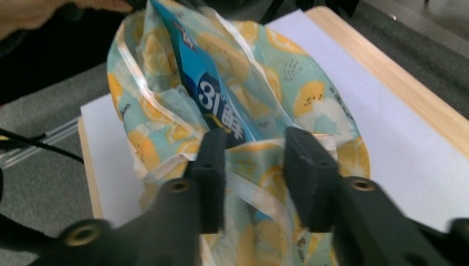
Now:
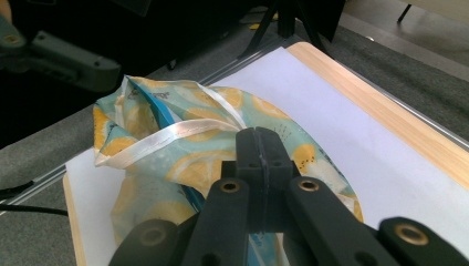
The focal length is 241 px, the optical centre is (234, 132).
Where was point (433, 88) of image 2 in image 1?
[451, 73]
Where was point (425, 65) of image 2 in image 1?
[447, 49]
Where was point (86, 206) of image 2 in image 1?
[100, 148]
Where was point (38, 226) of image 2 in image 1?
[50, 176]
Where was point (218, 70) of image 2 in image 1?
hidden
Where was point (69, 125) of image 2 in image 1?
[80, 83]
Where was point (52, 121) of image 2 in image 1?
[64, 77]
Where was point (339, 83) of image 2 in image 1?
[354, 51]
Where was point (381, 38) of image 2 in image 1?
[404, 17]
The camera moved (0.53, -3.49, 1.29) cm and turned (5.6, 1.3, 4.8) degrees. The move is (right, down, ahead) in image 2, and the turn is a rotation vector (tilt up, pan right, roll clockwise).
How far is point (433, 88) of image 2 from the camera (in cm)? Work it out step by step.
Same point in image 1: (451, 73)
Lens distortion: small
Corrected for the turn = (451, 73) rotated by (-5.6, -1.3, -4.8) degrees = (432, 81)
Shift in y = 81 - 88 = -7 px, too small to triangulate
Depth: about 120.4 cm
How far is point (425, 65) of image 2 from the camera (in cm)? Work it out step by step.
Same point in image 1: (447, 49)
Lens distortion: small
Corrected for the turn = (447, 49) rotated by (-5.6, -1.3, -4.8) degrees = (425, 60)
Shift in y = 60 - 65 = -5 px, too small to triangulate
Depth: about 128.8 cm
